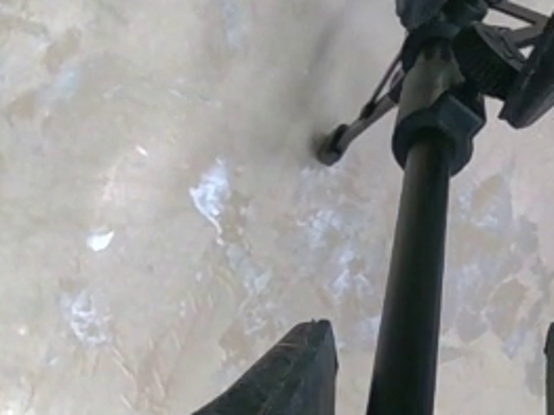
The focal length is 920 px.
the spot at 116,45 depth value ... 37.1 cm
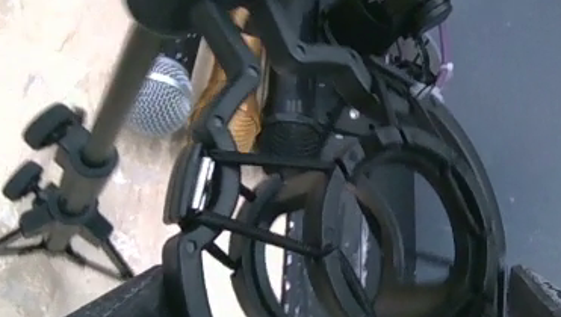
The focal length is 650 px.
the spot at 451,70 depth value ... 61.9 cm
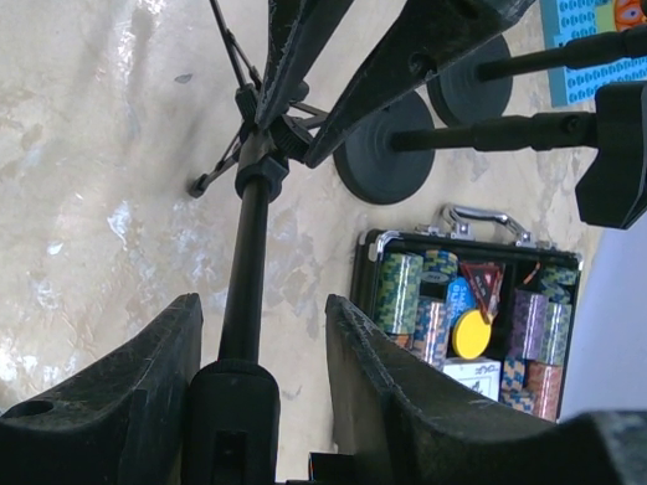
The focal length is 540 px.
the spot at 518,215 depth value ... 61.4 cm
